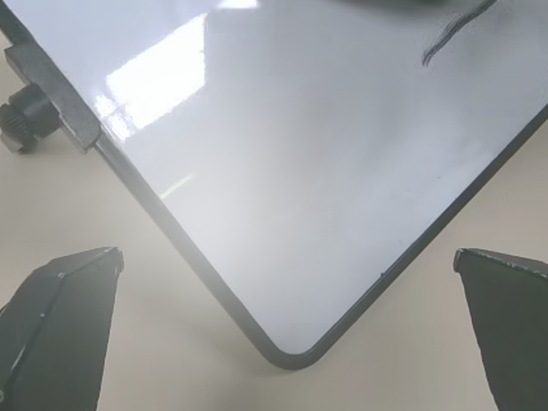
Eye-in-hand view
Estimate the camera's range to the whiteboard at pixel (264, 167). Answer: around 0.16 m
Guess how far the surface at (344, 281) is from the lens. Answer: around 0.16 m
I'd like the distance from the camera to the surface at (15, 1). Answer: around 0.13 m
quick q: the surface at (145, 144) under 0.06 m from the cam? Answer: nope
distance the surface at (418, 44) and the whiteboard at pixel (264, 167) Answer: around 0.08 m
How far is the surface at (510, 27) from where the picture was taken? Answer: around 0.20 m
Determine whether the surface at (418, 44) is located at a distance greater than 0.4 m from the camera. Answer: nope
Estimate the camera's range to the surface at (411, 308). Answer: around 0.17 m
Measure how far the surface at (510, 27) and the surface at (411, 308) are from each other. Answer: around 0.12 m
